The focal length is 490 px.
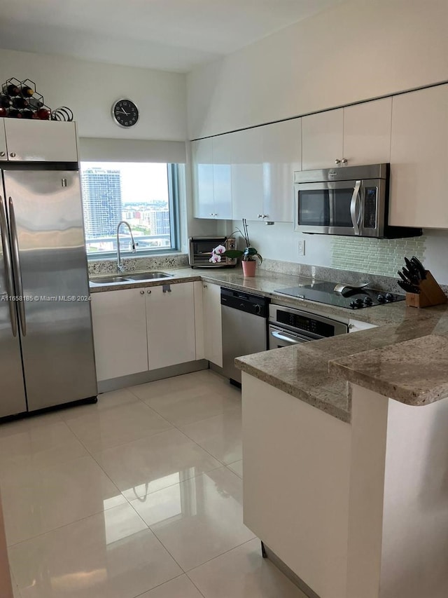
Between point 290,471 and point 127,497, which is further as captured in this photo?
point 127,497

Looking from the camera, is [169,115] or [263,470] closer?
[263,470]

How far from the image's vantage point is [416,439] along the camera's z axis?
134 centimetres

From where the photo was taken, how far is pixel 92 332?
149 inches

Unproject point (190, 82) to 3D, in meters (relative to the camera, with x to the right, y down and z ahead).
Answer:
(-0.30, -1.98, 4.50)

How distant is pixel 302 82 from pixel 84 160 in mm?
1927

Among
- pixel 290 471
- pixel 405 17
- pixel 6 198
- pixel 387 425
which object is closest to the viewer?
pixel 387 425

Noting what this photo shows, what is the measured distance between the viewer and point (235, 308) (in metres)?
3.88

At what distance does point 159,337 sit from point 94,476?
1.51 metres

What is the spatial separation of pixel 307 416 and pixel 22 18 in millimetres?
3021

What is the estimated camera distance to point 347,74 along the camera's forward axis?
9.74 ft

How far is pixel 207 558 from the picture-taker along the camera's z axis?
2.19 m

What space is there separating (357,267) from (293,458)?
2.03 metres

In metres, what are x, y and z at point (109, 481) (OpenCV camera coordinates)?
(-0.65, 1.04, 2.81)

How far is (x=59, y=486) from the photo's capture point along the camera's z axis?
9.07 feet

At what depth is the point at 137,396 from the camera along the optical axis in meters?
4.01

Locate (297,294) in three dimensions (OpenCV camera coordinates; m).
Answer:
(0.49, -0.03, 3.32)

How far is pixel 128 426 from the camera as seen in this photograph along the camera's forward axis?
348 cm

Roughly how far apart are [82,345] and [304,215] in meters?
1.91

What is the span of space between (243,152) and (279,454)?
273 cm

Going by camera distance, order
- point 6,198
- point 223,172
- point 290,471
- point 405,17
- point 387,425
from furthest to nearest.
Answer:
point 223,172, point 6,198, point 405,17, point 290,471, point 387,425

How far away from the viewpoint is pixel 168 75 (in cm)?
446

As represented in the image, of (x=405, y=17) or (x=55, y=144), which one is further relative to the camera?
(x=55, y=144)
